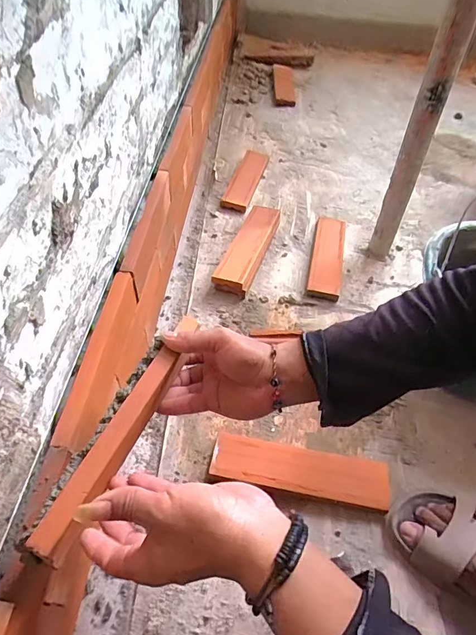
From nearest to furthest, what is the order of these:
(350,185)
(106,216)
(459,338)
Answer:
(459,338) < (106,216) < (350,185)

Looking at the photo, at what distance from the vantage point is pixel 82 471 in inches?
11.81

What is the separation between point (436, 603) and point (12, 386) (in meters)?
0.51

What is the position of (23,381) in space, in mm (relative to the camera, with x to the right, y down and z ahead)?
(-176, 53, 327)

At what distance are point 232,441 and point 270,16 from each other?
1.43m

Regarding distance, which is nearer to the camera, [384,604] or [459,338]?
[384,604]

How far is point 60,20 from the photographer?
334 millimetres

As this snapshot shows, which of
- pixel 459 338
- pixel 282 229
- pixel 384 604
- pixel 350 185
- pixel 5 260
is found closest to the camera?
pixel 384 604

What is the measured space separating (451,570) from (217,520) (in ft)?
1.17

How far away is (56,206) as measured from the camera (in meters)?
0.36

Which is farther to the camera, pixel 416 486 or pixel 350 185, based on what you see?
pixel 350 185

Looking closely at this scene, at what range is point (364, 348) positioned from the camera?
35.3 cm

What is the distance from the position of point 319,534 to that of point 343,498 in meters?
0.05

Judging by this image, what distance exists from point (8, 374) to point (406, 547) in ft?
1.53

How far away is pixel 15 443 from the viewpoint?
1.056 ft

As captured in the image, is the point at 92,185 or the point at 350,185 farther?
the point at 350,185

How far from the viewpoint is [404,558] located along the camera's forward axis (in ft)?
1.57

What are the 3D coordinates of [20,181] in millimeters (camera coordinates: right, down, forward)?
(-162, -101, 301)

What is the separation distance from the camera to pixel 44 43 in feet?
1.03

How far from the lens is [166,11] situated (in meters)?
0.63

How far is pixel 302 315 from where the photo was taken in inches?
27.71

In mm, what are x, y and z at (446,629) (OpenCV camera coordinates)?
(234, 350, 449)

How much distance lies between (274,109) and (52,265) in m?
0.95
